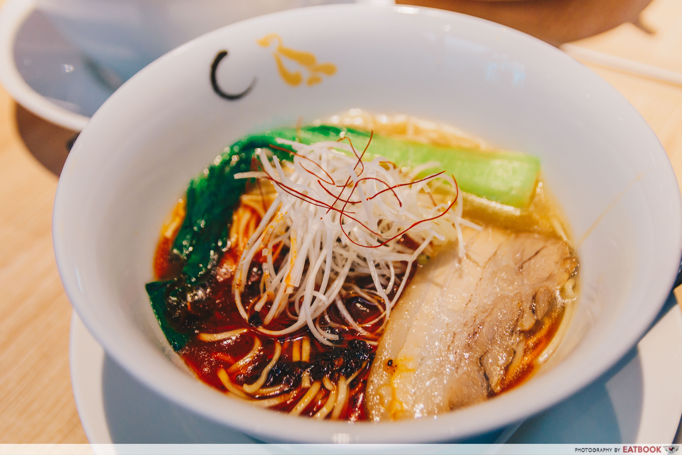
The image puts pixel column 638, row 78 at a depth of 25.9 cm.
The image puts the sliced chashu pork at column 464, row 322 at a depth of 16.8 cm.
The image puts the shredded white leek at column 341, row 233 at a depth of 17.5 cm.
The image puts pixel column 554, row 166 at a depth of 19.6 cm.
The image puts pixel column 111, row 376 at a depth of 16.2 cm.
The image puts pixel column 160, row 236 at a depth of 19.2 cm.
